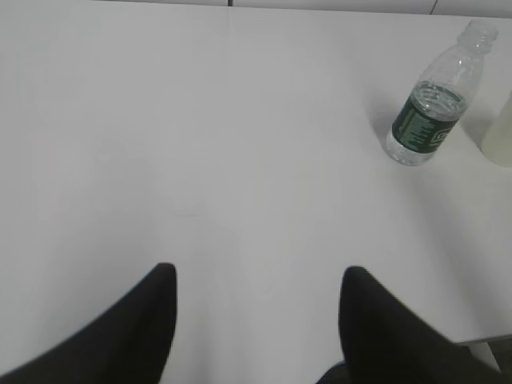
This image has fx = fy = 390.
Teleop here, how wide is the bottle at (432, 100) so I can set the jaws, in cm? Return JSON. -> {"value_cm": 6.0}
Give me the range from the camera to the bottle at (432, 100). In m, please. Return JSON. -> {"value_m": 0.418}
